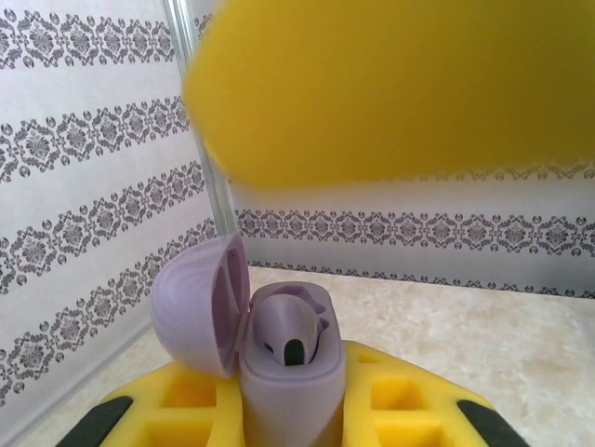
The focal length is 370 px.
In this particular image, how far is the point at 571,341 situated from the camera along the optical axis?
479mm

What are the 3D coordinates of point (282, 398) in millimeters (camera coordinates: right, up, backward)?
(-2, -28, -60)

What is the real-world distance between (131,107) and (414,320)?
0.59m

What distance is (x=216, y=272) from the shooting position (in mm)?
66

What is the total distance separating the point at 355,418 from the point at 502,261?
2.282 ft

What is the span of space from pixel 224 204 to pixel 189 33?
0.36 metres

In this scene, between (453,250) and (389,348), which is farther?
(453,250)

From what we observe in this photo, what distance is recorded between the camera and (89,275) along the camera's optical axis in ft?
1.90

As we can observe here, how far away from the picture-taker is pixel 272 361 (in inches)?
2.54

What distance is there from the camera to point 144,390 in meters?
0.06

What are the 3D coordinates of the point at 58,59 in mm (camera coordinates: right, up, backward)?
(-337, 241, -522)

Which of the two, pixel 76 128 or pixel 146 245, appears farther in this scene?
pixel 146 245

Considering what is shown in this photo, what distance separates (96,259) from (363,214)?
486mm

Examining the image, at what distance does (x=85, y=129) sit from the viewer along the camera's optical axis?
0.56 metres

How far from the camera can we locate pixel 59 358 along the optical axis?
1.764 ft

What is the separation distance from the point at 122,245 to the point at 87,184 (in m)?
0.12

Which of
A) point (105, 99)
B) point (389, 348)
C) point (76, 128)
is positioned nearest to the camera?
point (389, 348)

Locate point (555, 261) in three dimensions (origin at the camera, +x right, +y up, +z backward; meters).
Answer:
(0.446, -0.058, -0.610)

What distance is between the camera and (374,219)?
0.72 metres

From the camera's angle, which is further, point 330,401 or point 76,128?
point 76,128

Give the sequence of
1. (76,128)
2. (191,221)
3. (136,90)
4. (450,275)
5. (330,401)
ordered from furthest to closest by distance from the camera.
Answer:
(191,221), (450,275), (136,90), (76,128), (330,401)

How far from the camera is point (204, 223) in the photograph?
828mm

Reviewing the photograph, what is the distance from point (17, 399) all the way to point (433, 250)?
70.0 cm
